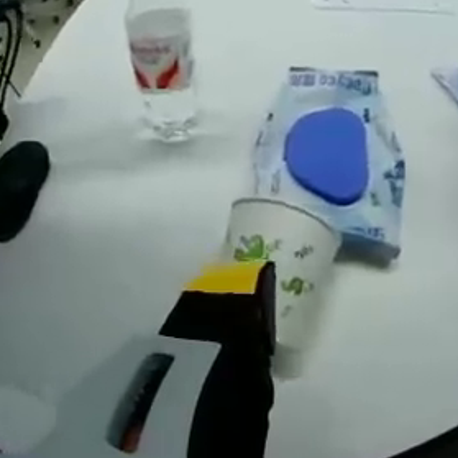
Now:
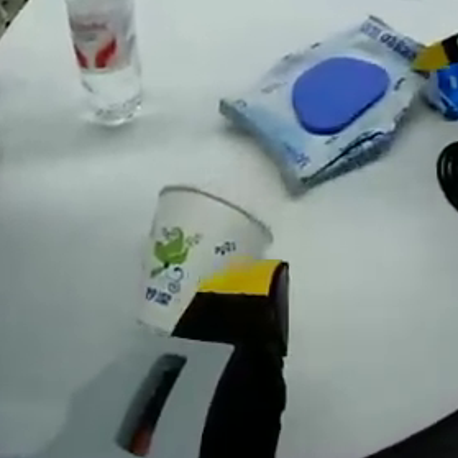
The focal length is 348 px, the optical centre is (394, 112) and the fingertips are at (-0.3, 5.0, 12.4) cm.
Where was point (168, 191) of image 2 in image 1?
[242, 202]
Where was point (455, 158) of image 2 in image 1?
out of view
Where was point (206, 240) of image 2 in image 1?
[285, 245]
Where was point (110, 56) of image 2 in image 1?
[173, 77]
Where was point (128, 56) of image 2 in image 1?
[189, 77]
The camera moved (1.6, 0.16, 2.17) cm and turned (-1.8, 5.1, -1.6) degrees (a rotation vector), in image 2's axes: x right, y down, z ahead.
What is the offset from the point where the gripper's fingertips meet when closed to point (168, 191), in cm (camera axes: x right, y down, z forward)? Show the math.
Match in image 1: (242, 202)
Lens distortion: too large to triangulate
Estimated depth: about 16.1 cm
Right of the camera: about -12.7 cm
Down from the camera: about 4.4 cm
Offset = (right, down, depth) - fingertips = (-12.7, 4.4, 16.1) - (-0.3, 5.0, 12.4) = (-12.4, -0.6, 3.7) cm
Would the fingertips close on that exact spot? no
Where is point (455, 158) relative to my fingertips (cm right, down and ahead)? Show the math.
Match in image 1: out of view, so can't triangulate
Estimated depth: about 32.5 cm
Right of the camera = (x - centre x) * depth / focal length = (455 - 394) * 32.5 / 348 = 5.7 cm
Down from the camera = (y - centre y) * depth / focal length = (158 - 112) * 32.5 / 348 = 4.3 cm
Offset = (right, down, depth) - fingertips = (5.7, 4.3, 32.5) - (-0.3, 5.0, 12.4) = (6.0, -0.7, 20.1) cm
Would the fingertips close on that exact spot? no
